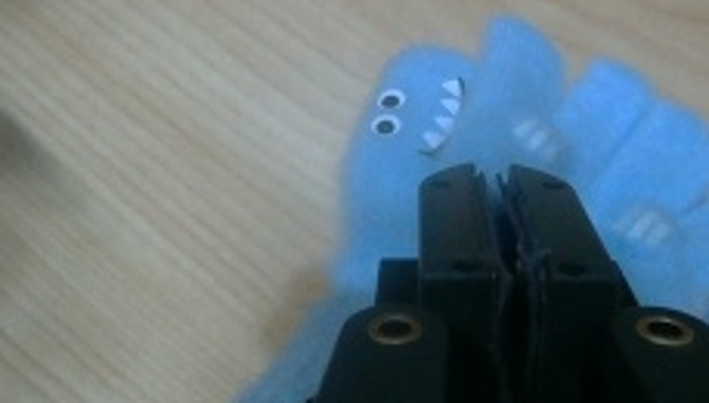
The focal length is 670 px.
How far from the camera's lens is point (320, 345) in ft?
0.548

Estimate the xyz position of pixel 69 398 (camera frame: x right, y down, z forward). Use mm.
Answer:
(-67, 47, 166)

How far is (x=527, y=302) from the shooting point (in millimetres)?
81

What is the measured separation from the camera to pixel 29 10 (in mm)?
233

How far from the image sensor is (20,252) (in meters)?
0.187

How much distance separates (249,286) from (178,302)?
1.8 centimetres

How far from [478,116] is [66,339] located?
0.401 ft

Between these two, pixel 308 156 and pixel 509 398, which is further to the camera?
pixel 308 156

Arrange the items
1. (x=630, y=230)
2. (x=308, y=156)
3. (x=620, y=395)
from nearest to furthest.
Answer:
(x=620, y=395) < (x=630, y=230) < (x=308, y=156)

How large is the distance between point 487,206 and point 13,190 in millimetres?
153

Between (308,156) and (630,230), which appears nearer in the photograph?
(630,230)

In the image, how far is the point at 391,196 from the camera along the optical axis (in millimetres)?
185

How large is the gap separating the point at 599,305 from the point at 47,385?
0.462ft

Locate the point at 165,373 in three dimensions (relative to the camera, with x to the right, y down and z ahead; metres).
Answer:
(-0.045, 0.041, 0.167)

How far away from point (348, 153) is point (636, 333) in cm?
13.2

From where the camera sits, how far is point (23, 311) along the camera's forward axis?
0.179 metres

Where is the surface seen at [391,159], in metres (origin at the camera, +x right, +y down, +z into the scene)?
(0.011, -0.012, 0.190)

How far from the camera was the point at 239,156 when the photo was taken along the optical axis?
0.647 feet

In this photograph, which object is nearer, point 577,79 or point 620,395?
point 620,395

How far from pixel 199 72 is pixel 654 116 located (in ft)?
0.454

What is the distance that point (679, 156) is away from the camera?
0.590 ft

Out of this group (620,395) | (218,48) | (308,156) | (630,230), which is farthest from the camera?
(218,48)

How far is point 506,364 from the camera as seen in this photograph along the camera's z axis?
0.083 meters
